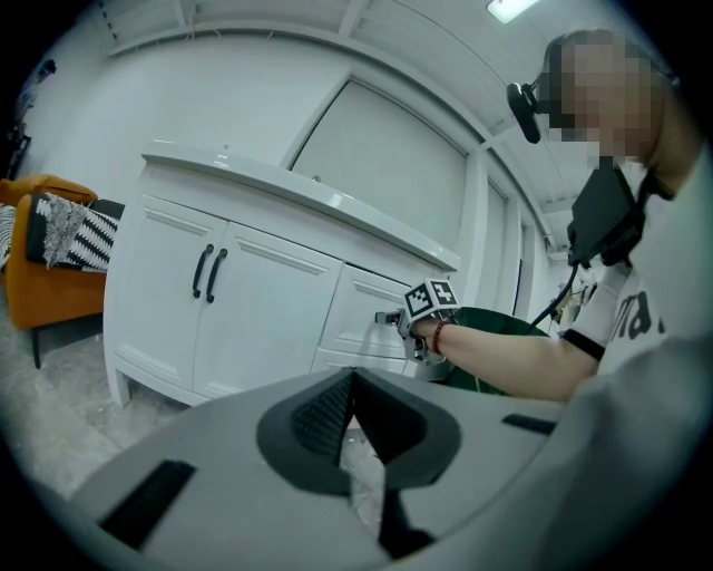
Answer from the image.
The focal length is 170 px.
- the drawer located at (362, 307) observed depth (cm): 44.2
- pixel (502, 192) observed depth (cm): 179.1
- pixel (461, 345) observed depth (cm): 24.4
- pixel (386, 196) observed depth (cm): 118.6
